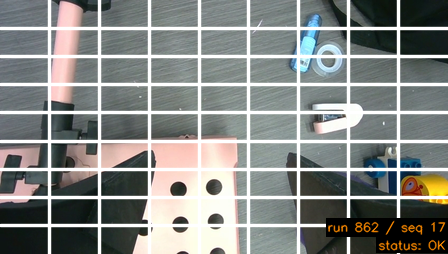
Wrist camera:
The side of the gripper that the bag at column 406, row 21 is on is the right.
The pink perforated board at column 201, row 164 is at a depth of 0.277 meters.
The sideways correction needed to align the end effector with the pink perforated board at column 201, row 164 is 0.024 meters to the left.
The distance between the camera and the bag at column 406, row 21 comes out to 0.290 meters.
